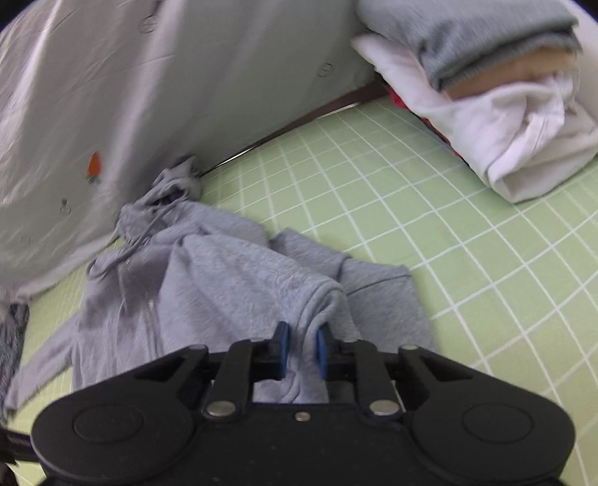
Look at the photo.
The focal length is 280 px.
Which has the lower depth value, the point at (502, 369) or the point at (437, 101)? Answer in a sentence.
Answer:
Of the point at (502, 369) and the point at (437, 101), the one in front from the camera's view is the point at (502, 369).
Which has the lower depth value, the point at (99, 360) or the point at (147, 185)? Answer in a sentence.
Answer:
Of the point at (99, 360) and the point at (147, 185), the one in front from the camera's view is the point at (99, 360).
Which has the lower depth value, the point at (413, 59) or the point at (232, 169)? Answer in a sentence.
Answer:
Of the point at (413, 59) and the point at (232, 169), the one in front from the camera's view is the point at (413, 59).
How distant is the point at (413, 59) from the point at (232, 169)? Answer in a sentence.
Answer:
The point at (232, 169) and the point at (413, 59) are 13.3 in apart.
